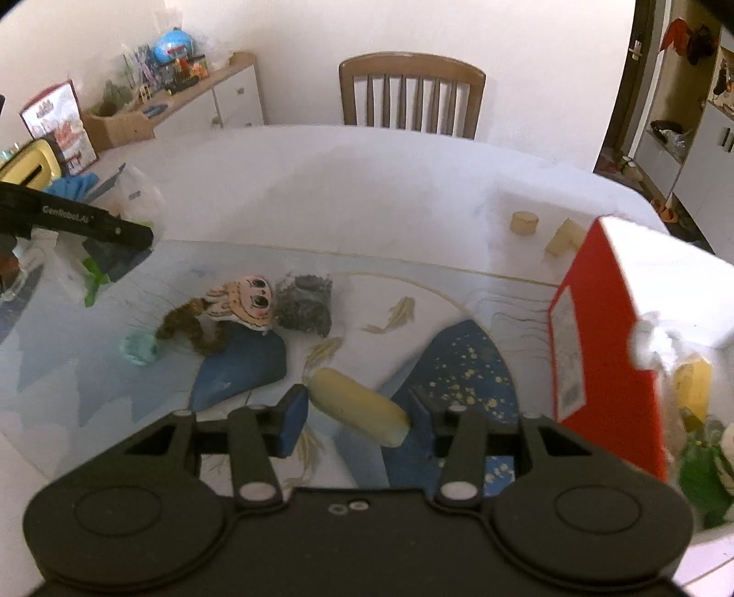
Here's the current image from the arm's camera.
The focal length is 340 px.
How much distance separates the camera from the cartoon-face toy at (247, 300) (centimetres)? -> around 25.6 cm
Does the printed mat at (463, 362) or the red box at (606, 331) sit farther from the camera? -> the printed mat
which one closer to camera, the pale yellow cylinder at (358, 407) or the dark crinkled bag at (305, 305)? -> the pale yellow cylinder
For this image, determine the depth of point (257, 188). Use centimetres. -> around 40.0 cm
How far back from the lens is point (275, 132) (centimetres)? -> around 50.7 cm
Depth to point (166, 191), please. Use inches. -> around 16.6 in
